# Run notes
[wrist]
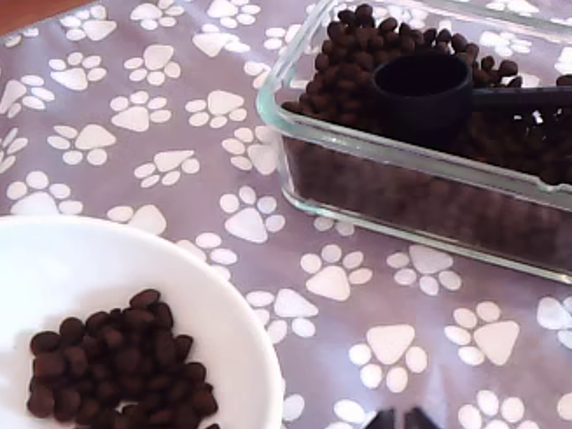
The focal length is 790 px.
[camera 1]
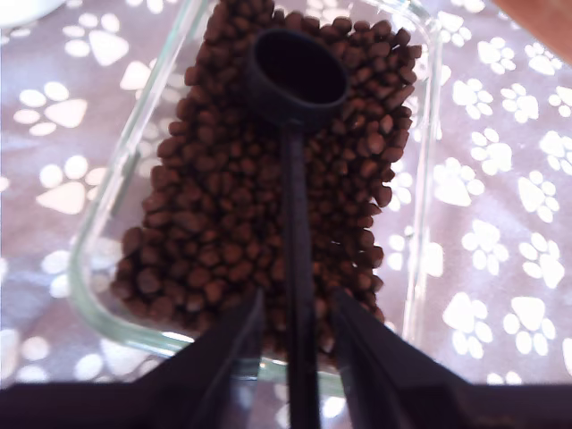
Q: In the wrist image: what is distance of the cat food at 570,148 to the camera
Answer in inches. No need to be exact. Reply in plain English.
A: Maybe 14 inches.
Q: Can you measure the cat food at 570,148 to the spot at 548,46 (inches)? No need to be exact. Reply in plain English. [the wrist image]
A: About 6 inches apart.
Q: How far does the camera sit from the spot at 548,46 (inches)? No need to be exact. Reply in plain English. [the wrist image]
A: Roughly 19 inches.
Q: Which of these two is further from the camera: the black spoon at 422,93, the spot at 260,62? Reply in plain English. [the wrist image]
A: That's the spot at 260,62.
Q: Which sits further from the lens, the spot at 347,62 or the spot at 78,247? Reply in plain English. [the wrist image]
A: It's the spot at 347,62.
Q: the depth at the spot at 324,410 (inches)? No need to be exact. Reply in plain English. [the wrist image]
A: Depth: 12 inches.
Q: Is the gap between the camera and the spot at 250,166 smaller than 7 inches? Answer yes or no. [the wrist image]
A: no
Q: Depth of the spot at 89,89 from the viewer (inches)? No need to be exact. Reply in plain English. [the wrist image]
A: About 18 inches from the camera.
